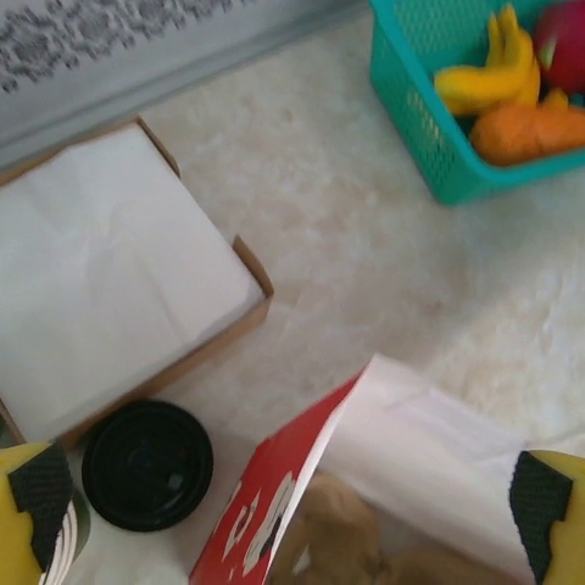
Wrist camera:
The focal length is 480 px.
The true width of the black lid @ (x=146, y=468) is 8.9 centimetres.
The range from the camera to the black lid @ (x=146, y=468) is 35.1 centimetres.
Judging by eye, the cardboard box @ (x=258, y=313) is 39.6 centimetres from the camera.
